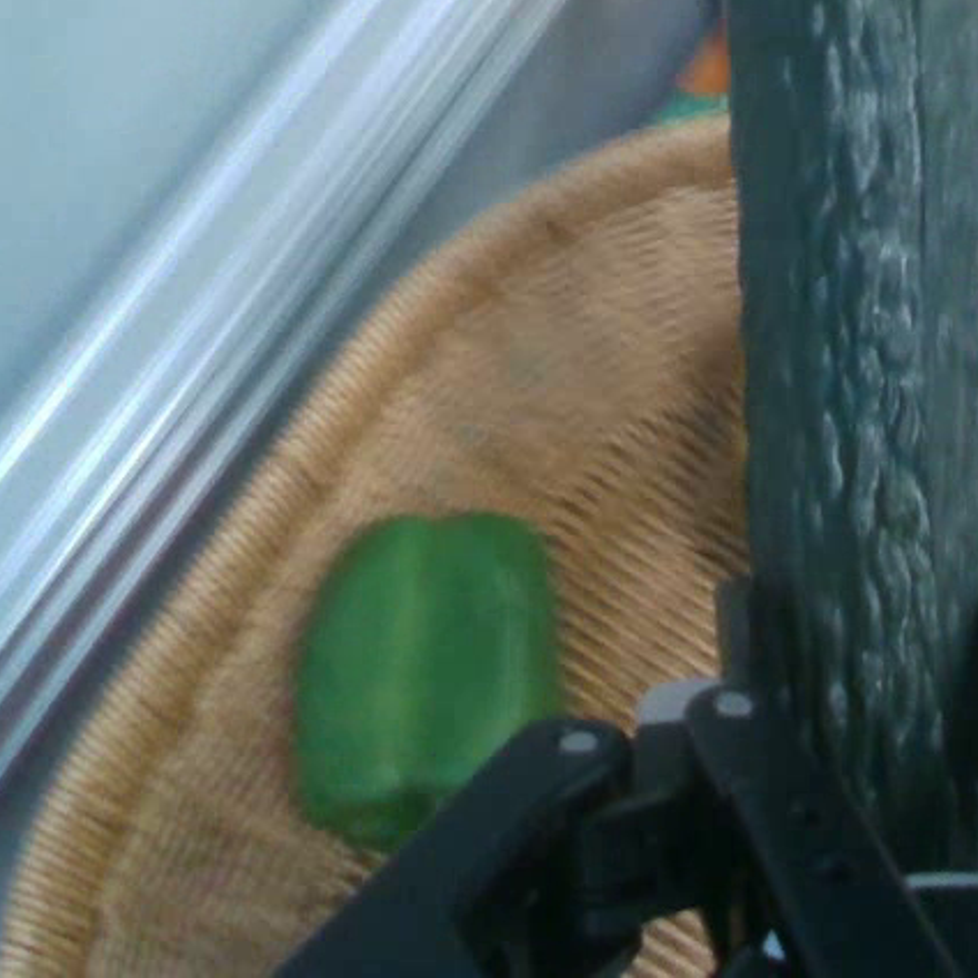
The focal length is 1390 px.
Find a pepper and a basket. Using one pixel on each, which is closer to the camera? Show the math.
Pepper: at (427, 665), depth ≈ 33.7 cm
Basket: at (545, 377), depth ≈ 38.0 cm
Depths: 33.7 < 38.0
Closer to the camera: pepper
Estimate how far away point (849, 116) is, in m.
0.152
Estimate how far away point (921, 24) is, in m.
0.152
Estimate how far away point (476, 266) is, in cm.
36.8
